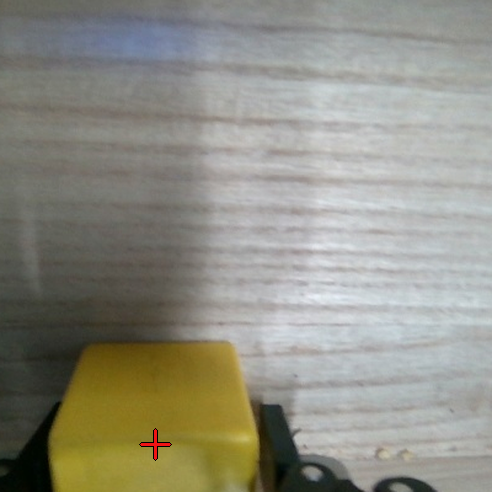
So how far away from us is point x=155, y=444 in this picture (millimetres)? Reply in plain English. Somewhere near 110 millimetres.
